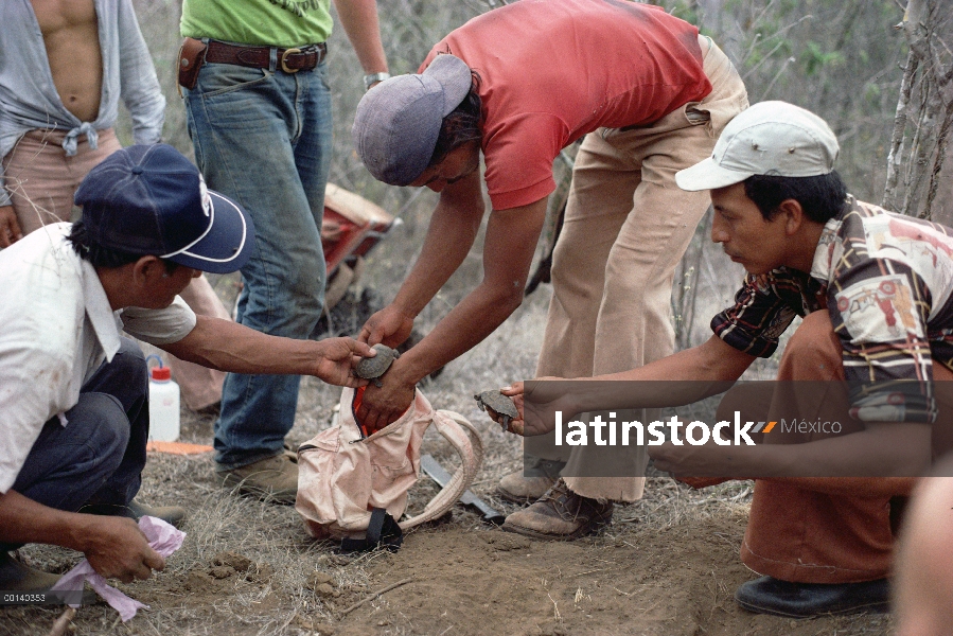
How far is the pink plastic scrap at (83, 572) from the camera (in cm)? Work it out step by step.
Edges: (172, 525), (121, 620)
True span ~ 27.1 cm
Span in the image = sqrt((172 - 121)**2 + (620 - 525)**2) = 108 px
Focal length ~ 910 px
Depth = focal length * true span / span in the image = 910 * 27.1 / 108 = 228.3 cm
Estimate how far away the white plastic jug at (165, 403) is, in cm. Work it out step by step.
Edges: (158, 355), (161, 441)
True span ~ 36.6 cm
Span in the image = sqrt((161 - 158)**2 + (441 - 355)**2) = 86 px
Depth = focal length * true span / span in the image = 910 * 36.6 / 86 = 387.3 cm
